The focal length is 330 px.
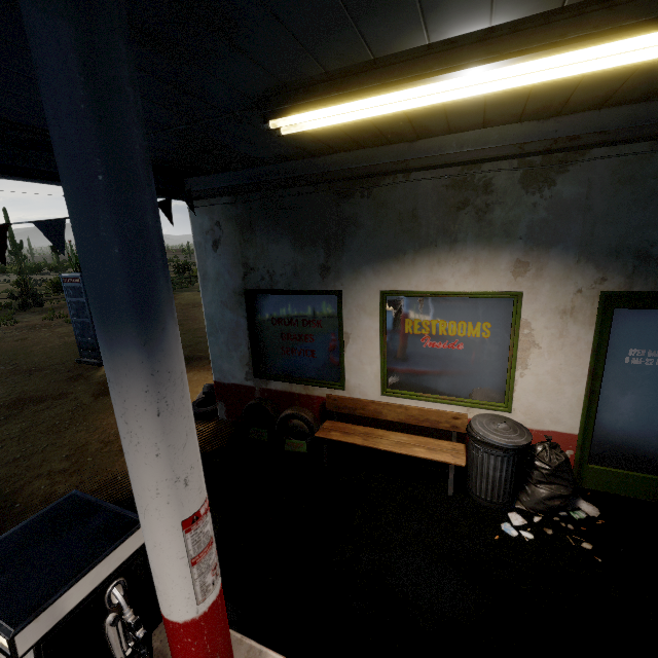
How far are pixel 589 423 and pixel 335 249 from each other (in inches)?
154

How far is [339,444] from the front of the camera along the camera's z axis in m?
5.38

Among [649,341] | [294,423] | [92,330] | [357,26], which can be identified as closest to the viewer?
[357,26]

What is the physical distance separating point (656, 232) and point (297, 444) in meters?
5.08

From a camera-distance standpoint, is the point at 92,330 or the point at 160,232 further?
the point at 92,330

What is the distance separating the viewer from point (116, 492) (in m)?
4.61

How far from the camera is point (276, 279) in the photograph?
5.20 m

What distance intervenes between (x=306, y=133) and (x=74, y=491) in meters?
3.58

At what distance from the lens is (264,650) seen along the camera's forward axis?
253 centimetres

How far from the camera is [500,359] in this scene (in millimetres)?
4238

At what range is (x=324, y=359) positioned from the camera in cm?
528

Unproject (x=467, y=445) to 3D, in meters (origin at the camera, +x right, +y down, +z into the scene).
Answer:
(1.95, 1.65, 4.64)

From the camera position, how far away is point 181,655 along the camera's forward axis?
5.06 feet

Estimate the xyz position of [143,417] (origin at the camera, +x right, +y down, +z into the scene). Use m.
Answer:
(-0.70, 0.33, 1.24)

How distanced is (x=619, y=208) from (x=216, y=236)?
528 cm

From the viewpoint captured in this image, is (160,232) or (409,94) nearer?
(160,232)

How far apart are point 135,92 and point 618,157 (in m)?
4.26

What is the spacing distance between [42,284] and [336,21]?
4785cm

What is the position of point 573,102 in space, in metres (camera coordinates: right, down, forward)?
(2.16, -2.01, 2.91)

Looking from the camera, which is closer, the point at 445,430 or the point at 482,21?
the point at 482,21

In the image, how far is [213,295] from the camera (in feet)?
19.0

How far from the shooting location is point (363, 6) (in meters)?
1.60

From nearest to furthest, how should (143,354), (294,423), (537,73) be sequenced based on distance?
(143,354) → (537,73) → (294,423)
